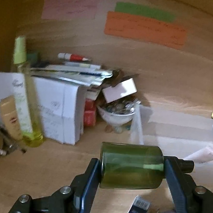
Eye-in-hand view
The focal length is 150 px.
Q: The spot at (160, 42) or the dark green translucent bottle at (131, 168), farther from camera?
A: the spot at (160, 42)
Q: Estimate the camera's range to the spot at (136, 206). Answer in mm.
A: 188mm
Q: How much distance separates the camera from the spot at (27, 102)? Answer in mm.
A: 243mm
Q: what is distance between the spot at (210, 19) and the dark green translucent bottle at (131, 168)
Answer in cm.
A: 42.9cm
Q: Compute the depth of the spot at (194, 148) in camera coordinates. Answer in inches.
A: 12.5in
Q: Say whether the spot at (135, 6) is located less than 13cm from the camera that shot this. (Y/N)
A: N
